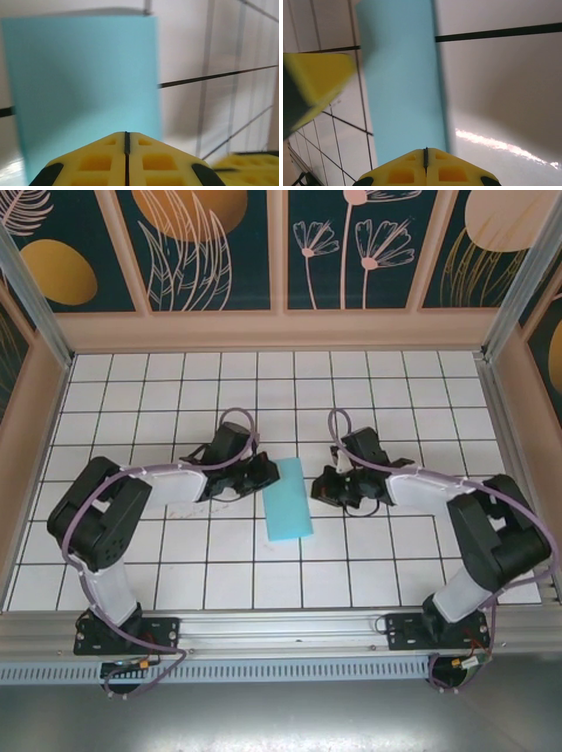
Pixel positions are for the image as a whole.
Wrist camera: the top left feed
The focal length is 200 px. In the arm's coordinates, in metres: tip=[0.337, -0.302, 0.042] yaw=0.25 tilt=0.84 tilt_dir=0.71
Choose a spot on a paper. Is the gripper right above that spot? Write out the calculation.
Paper: at (85, 93)
Going straight down, the gripper lands at: (88, 122)
Offset right in the image ≈ -0.003 m
Offset up in the image ≈ 0.017 m
Image right, in the arm's axes = (cos(yaw), sin(yaw)) = (cos(0.25), sin(0.25)) = (0.969, 0.247)
Image up, in the arm's axes = (-sin(yaw), cos(yaw)) = (-0.247, 0.969)
Move = offset right × image right + offset up × image up = -0.003 × (0.969, 0.247) + 0.017 × (-0.247, 0.969) = (-0.007, 0.016) m
New position = tip + move = (0.337, -0.302) + (-0.007, 0.016) = (0.330, -0.286) m
Distance to move = √((-0.007)² + 0.016²) = 0.017 m
Lined up (within 0.02 m)? 0.017 < 0.02, so yes
